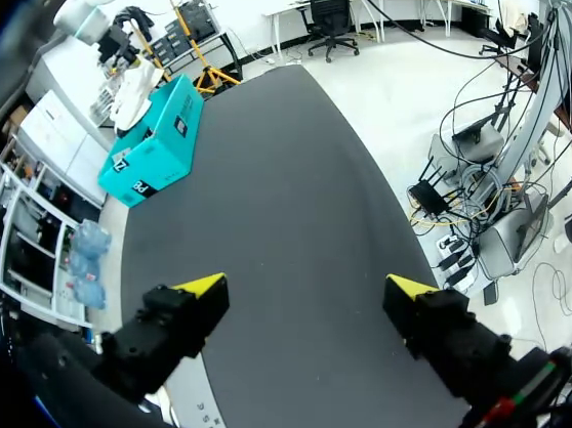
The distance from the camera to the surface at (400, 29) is 2.10 m.
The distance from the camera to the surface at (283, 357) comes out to 0.28 m.
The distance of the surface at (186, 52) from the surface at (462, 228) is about 3.16 m.
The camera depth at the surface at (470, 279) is 0.64 m.
